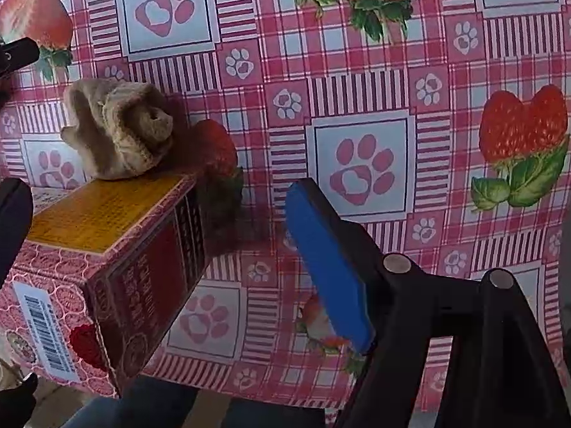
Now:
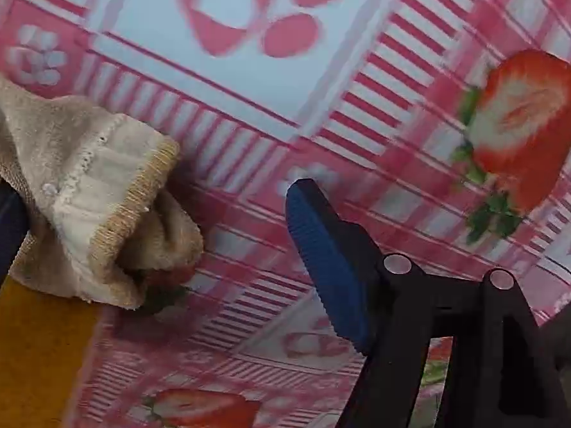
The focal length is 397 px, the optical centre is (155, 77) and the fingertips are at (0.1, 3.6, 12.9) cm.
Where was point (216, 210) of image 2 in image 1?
[215, 102]
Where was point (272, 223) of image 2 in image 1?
[242, 93]
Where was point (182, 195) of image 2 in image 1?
[186, 104]
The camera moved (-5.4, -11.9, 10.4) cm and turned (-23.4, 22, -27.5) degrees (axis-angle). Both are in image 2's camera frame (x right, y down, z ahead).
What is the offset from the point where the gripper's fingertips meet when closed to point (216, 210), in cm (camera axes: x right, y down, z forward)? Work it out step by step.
Match in image 1: (215, 102)
Lens distortion: small
Without the rotation = (215, 102) rotated by (23.4, -22, 27.5) degrees = (85, -74)
Shift in y = -74 - 210 = -284 px
Pixels from centre = -74 - 77 = -151 px
Depth = (focal length × move down - pixels from centre × move ahead) / shift = (397 × (-11.9) - (-151) × 10.4) / (-284) = (-4724.3 - (-1570.4)) / (-284) = -3153.9 / (-284) = 11.1 cm
Right of the camera ≈ 1.8 cm
Down from the camera ≈ 3.9 cm
Offset = (right, down, depth) - fingertips = (1.8, 3.9, 11.1) - (0.1, 3.6, 12.9) = (1.7, 0.3, -1.8) cm
Would the fingertips close on that exact spot? yes
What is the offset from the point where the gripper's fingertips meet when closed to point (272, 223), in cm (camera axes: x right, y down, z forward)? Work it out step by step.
Match in image 1: (242, 93)
Lens distortion: large, but it mostly cancels out here
Without the rotation = (242, 93) rotated by (23.4, -22, 27.5) degrees = (115, -67)
Shift in y = -67 - 223 = -290 px
Pixels from centre = -67 - 77 = -144 px
Depth = (focal length × move down - pixels from centre × move ahead) / shift = (397 × (-11.9) - (-144) × 10.4) / (-290) = (-4724.3 - (-1497.6)) / (-290) = -3226.7 / (-290) = 11.1 cm
Right of the camera ≈ 3.6 cm
Down from the camera ≈ 4.4 cm
Offset = (right, down, depth) - fingertips = (3.6, 4.4, 11.1) - (0.1, 3.6, 12.9) = (3.5, 0.8, -1.8) cm
Would the fingertips close on that exact spot? maybe
